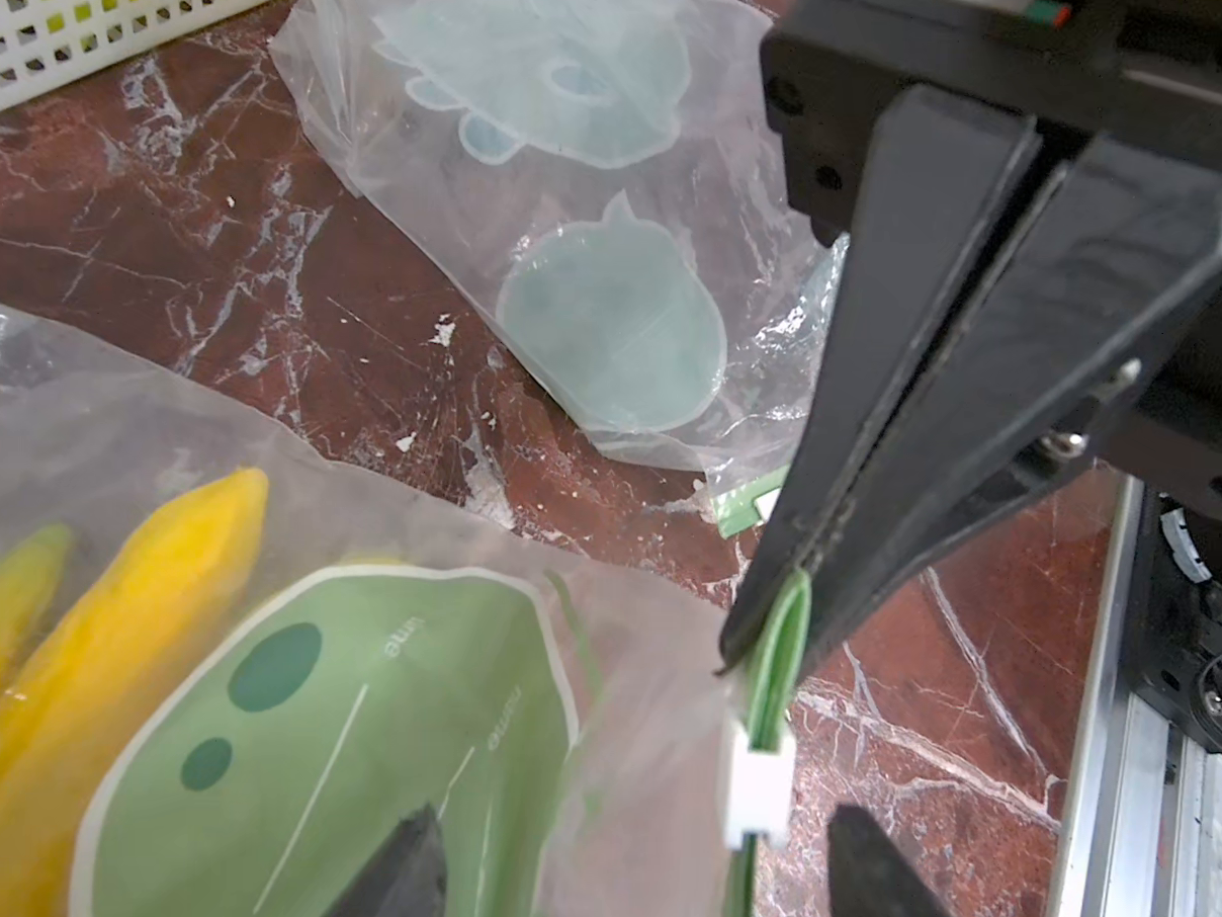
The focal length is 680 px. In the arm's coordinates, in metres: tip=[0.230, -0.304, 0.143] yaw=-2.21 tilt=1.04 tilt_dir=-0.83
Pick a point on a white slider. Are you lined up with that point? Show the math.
White slider: pixel (756, 788)
Spot straight below the gripper: (502, 867)
Gap right in the picture: about 0.010 m
Gap up in the picture: about 0.005 m
Picture right, in the arm's axes = (cos(yaw), sin(yaw)) = (cos(-2.21), sin(-2.21)) = (-0.597, -0.803)
Picture up, in the arm's axes = (-sin(yaw), cos(yaw)) = (0.803, -0.597)
Move = gap right * picture right + gap up * picture up = 0.010 * (-0.597, -0.803) + 0.005 * (0.803, -0.597) = (-0.002, -0.011) m
Goal = tip + move = (0.230, -0.304) + (-0.002, -0.011) = (0.228, -0.315) m
Distance to move = sqrt((-0.002)^2 + (-0.011)^2) = 0.011 m
Lined up (within 0.02 m)? 0.011 < 0.02, so yes
